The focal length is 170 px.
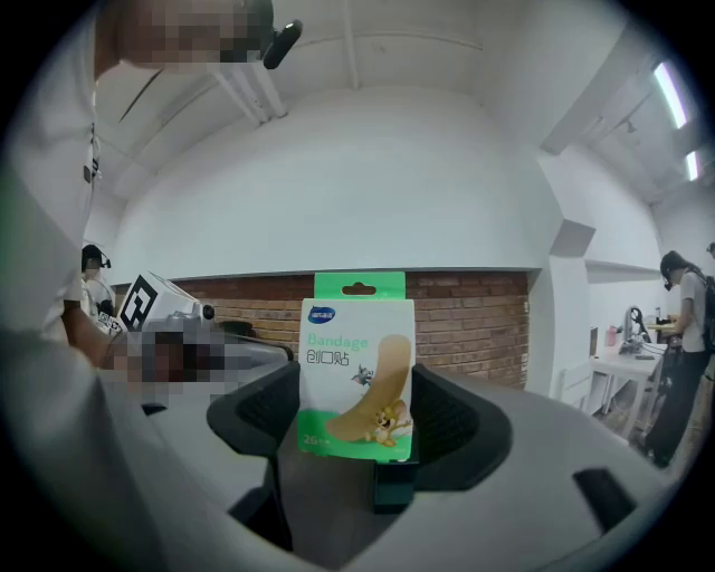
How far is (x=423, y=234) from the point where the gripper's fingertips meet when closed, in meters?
0.77

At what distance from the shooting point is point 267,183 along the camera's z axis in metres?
0.88

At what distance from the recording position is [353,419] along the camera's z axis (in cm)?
8.1

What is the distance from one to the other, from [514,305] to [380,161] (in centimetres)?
113.6

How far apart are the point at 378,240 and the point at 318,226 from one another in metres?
0.30

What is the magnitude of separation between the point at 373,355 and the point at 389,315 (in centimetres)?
2.5

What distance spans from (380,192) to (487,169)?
0.71 metres

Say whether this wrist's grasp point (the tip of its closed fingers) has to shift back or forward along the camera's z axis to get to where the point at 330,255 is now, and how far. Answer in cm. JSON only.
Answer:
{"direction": "forward", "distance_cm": 67.3}

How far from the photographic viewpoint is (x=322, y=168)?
84.9cm

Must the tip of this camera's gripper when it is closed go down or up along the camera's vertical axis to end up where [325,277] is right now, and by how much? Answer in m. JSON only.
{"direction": "up", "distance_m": 0.056}

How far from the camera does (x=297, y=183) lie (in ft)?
2.79

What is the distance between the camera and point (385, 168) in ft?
2.67

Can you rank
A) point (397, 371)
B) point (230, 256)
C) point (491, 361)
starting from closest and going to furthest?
point (397, 371)
point (491, 361)
point (230, 256)

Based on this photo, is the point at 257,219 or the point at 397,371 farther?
the point at 257,219

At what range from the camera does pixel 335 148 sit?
33.96 inches

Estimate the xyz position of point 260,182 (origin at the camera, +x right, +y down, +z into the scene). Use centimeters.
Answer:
(-63.0, -63.3, 88.3)

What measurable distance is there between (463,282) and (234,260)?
129.1cm

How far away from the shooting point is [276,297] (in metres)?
0.93

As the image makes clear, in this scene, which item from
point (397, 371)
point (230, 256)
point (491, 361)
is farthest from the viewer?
point (230, 256)

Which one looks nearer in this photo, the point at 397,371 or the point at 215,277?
the point at 397,371

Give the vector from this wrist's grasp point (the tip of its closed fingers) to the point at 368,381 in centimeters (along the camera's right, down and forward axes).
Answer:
(1.1, 0.3, -1.9)

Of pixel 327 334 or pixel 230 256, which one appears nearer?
pixel 327 334

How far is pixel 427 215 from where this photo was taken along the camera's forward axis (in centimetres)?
76.2

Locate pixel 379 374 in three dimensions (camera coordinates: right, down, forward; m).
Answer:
(0.011, 0.052, 0.088)

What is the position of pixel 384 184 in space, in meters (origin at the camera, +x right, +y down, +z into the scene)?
(0.126, -0.509, 0.801)

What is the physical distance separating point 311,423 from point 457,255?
2.736 feet

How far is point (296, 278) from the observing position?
3.035ft
